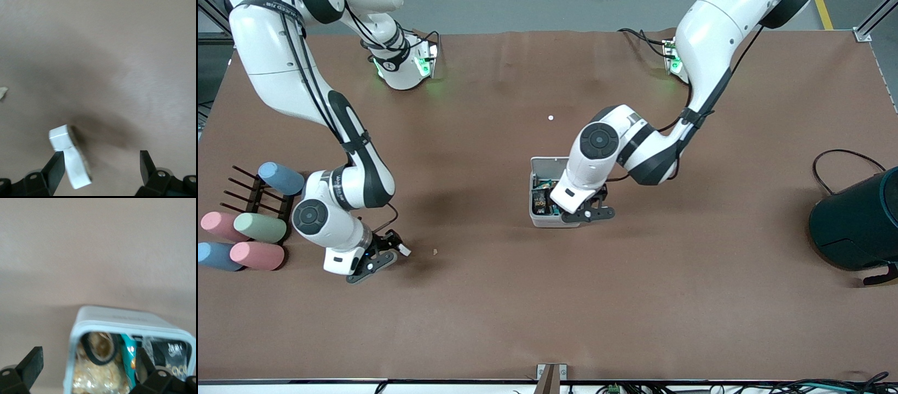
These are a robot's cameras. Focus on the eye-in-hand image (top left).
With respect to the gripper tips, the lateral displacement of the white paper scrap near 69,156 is 0.03 meters to the left.
